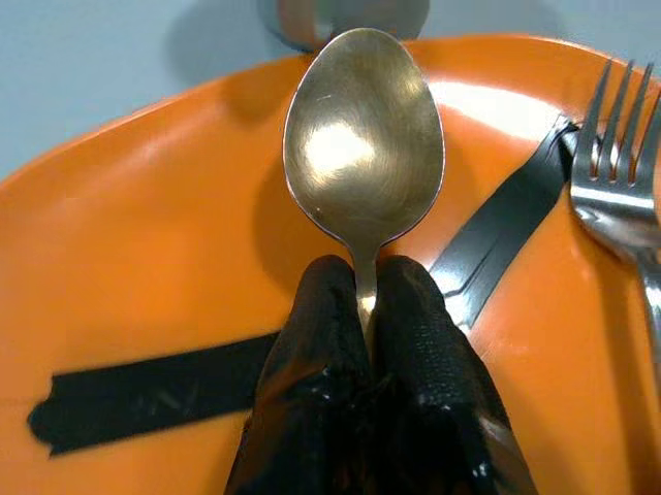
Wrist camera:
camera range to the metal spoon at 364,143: 11 cm
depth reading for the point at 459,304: 11 cm
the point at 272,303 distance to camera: 11 cm
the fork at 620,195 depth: 12 cm
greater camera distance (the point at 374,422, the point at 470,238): the point at 470,238
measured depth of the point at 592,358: 11 cm
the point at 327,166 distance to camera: 11 cm
